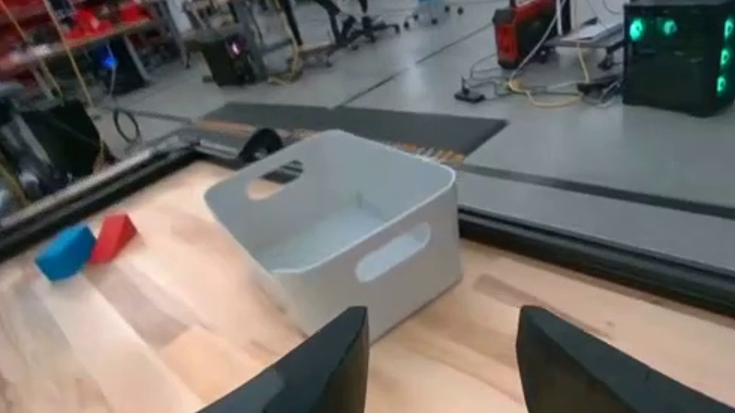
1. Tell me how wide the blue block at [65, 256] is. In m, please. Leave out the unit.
0.043
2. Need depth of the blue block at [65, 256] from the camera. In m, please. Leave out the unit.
0.515
